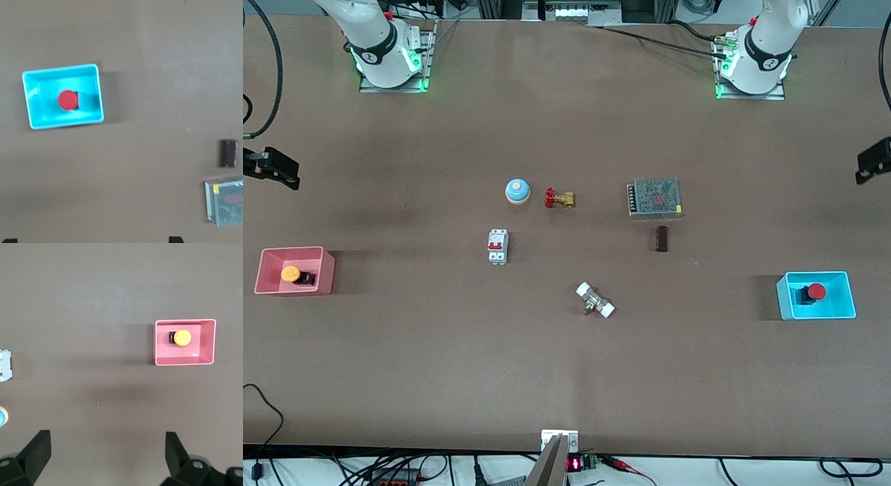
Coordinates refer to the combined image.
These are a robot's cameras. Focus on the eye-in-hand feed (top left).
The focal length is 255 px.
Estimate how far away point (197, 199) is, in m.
0.59
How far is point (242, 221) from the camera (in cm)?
57.0
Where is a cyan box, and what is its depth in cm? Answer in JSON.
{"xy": [34, 98], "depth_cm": 51.8}
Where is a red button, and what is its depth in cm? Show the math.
Position in the image: (67, 100)
Edge pixels: (58, 100), (78, 100)
Size in pixels = 78 - 58 = 20 px
True size ≈ 3.8 cm
Depth = focal length · true size / size in pixels = 255 · 3.8 / 20 = 48.5 cm
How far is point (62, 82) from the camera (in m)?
0.55
